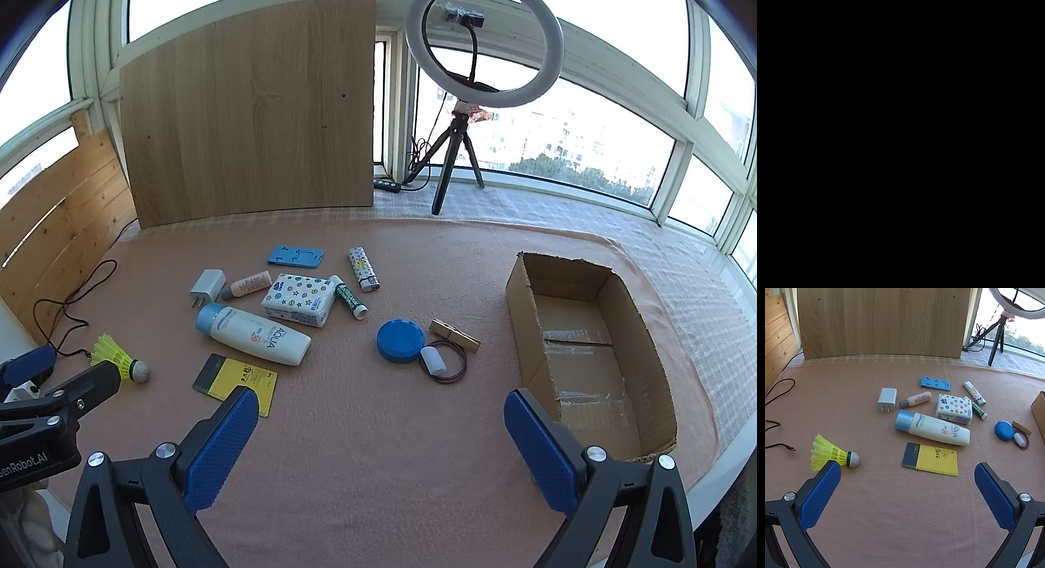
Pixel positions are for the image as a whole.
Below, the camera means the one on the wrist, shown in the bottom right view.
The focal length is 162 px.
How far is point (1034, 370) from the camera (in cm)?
54.4
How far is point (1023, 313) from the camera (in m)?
0.356
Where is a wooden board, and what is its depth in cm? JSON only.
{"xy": [881, 298], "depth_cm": 37.7}
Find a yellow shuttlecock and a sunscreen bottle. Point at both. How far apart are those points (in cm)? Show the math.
Yellow shuttlecock: at (834, 455), depth ~ 23.0 cm
Sunscreen bottle: at (932, 428), depth ~ 28.7 cm
Difference in the image plane ~ 16.4 cm
Depth difference = 28.7 - 23.0 = 5.7 cm
Total distance = sqrt(difference in the image plane**2 + depth difference**2) = sqrt(16.4**2 + 5.7**2) = 17.4 cm
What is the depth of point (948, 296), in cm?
37.5
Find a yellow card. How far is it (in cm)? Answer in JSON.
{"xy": [931, 459], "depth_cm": 27.4}
